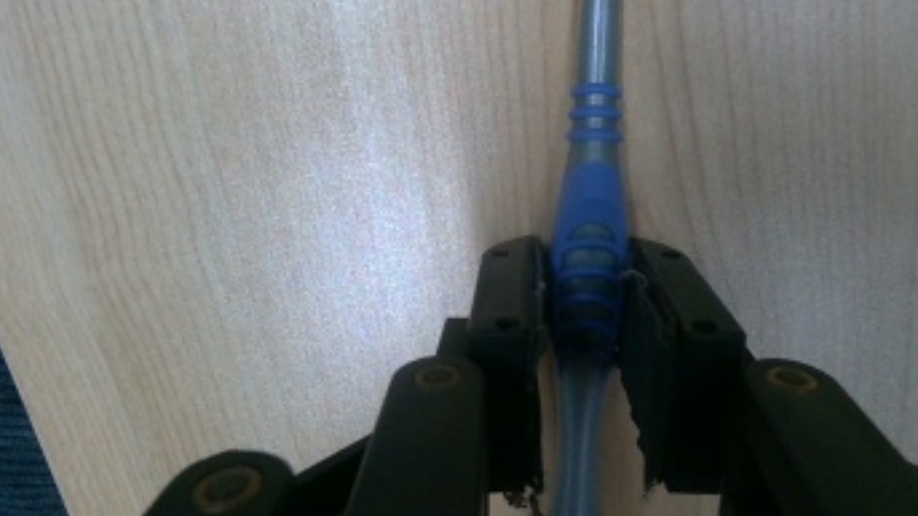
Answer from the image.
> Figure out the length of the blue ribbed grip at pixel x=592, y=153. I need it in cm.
4.4 centimeters.
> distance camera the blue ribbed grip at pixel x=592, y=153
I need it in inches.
3.7 inches.
